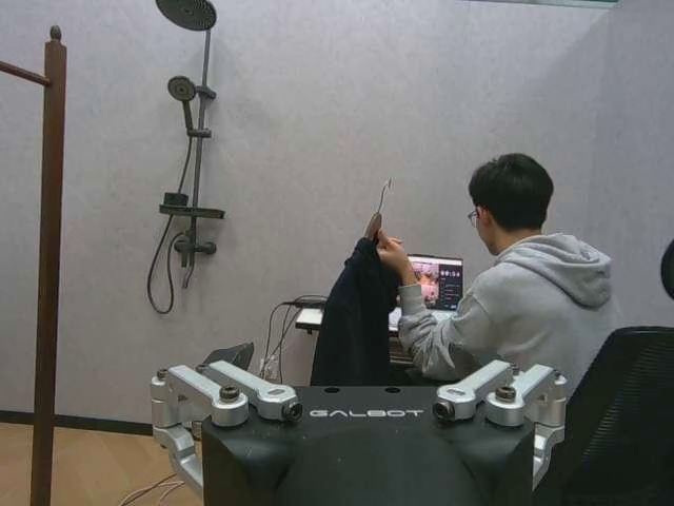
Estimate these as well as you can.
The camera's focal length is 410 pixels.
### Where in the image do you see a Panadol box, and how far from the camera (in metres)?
not in frame

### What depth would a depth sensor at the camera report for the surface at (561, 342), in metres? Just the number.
0.86

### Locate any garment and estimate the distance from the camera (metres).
(358, 312), 0.91 metres

